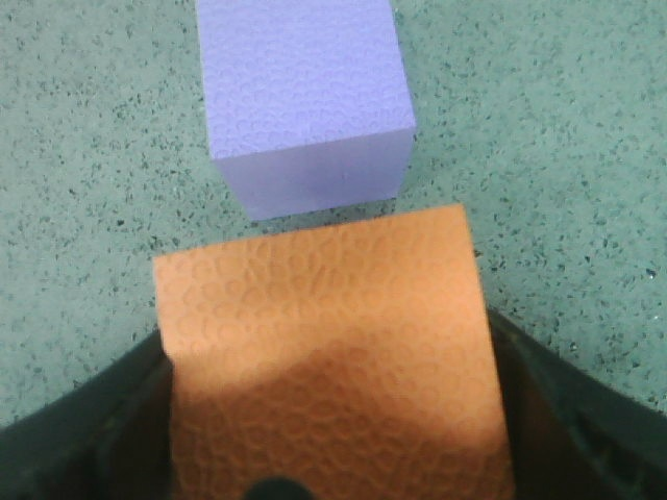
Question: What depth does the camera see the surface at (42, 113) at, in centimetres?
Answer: 22.4 centimetres.

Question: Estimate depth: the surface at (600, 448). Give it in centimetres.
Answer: Somewhere near 6.9 centimetres.

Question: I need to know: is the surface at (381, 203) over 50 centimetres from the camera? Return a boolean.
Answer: False

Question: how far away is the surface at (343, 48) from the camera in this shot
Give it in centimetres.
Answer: 15.8 centimetres or so.

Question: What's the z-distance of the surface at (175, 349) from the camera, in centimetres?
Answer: Depth: 9.2 centimetres.

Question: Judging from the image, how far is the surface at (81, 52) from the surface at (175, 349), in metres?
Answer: Looks like 0.192 metres.

